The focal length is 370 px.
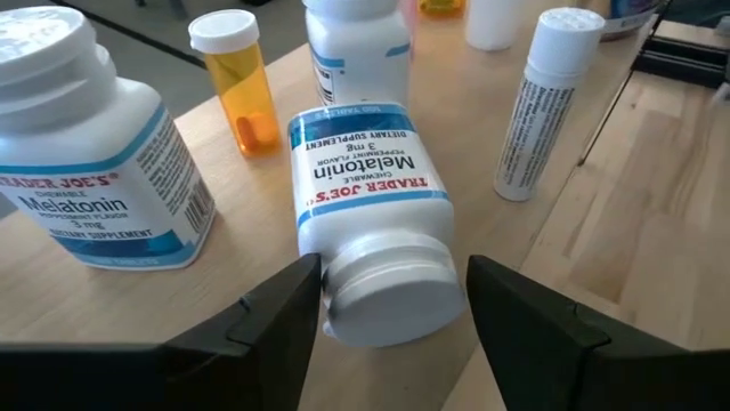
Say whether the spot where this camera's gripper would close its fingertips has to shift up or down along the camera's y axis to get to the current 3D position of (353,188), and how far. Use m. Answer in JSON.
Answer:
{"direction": "up", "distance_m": 0.025}

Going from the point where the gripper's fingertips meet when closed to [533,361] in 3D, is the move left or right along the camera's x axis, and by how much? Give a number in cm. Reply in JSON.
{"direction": "right", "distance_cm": 2.3}

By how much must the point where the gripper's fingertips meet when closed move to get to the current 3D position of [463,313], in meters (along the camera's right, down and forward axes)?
(0.021, 0.015, 0.011)

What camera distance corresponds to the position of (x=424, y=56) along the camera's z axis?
222 millimetres

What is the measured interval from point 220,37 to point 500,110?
0.13 meters

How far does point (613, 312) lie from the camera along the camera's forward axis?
0.887 ft

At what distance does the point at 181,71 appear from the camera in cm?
200.0

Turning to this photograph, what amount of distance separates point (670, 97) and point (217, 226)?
52.0 centimetres

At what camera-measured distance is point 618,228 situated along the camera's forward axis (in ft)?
1.04

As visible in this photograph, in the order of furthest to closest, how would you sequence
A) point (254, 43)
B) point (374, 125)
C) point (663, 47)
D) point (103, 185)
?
point (663, 47), point (254, 43), point (374, 125), point (103, 185)

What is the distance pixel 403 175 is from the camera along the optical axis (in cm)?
11.2

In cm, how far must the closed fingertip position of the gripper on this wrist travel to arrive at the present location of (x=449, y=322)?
2.1

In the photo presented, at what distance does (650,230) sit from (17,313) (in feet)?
1.34

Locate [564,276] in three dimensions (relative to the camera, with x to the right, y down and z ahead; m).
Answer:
(0.155, 0.054, 0.290)

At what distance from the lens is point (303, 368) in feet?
0.28

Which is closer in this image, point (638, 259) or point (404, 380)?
point (404, 380)

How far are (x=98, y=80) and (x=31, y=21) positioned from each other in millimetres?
18

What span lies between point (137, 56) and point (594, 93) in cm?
255.5

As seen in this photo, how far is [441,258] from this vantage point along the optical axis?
0.336ft

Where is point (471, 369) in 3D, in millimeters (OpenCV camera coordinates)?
(31, 48, 110)

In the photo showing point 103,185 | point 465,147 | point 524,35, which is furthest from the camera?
point 524,35

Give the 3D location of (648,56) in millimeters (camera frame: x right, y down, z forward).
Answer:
(367, -198, 476)

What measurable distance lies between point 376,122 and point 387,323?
0.06 metres

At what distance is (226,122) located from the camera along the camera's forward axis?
189 millimetres

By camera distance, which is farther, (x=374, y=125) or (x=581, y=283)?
(x=581, y=283)

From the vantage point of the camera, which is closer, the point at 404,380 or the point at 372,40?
the point at 404,380

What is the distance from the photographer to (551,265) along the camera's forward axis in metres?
0.30
